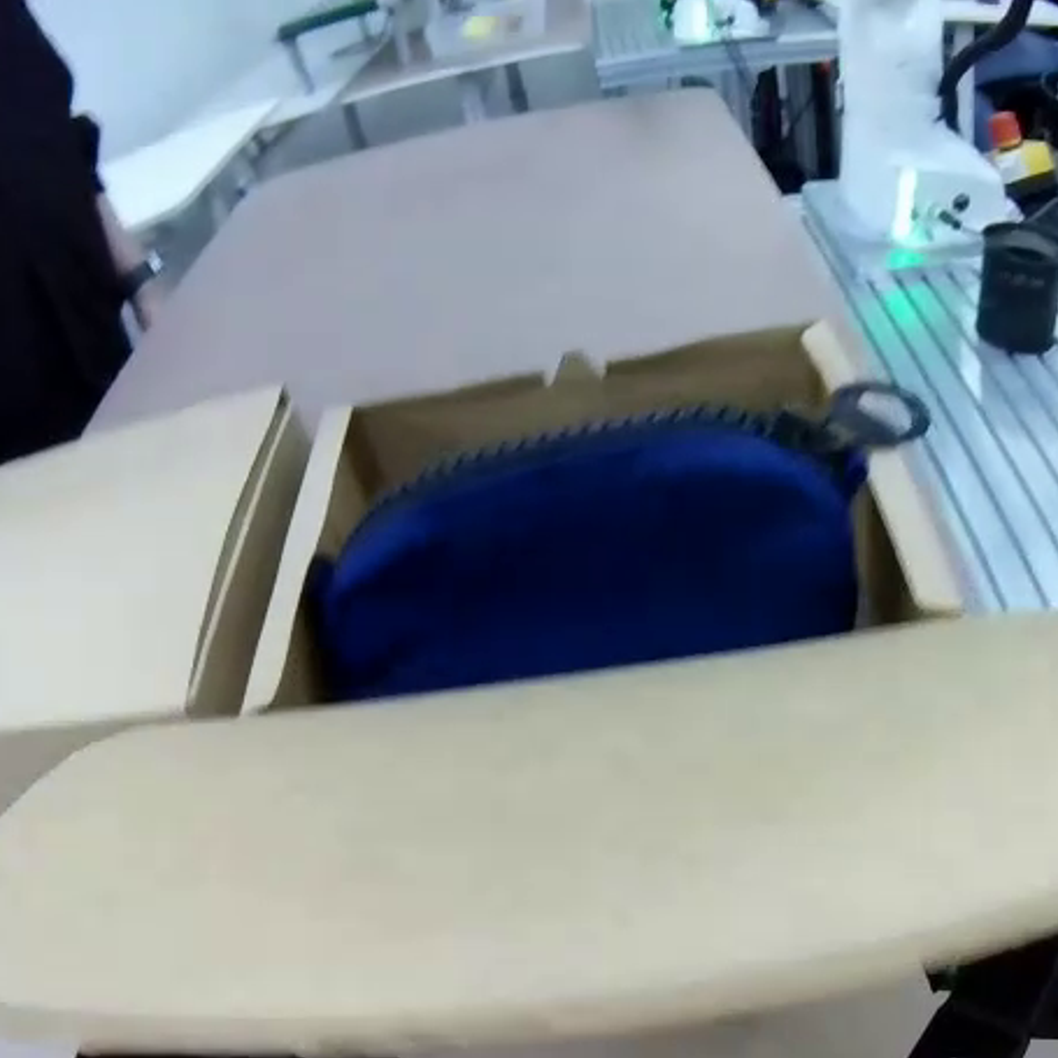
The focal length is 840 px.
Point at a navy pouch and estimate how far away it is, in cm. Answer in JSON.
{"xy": [682, 531], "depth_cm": 29.1}
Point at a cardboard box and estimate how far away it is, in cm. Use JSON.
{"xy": [82, 596], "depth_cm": 31.5}
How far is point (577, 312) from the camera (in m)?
0.567
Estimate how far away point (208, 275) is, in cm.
75.3
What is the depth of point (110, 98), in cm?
218.3
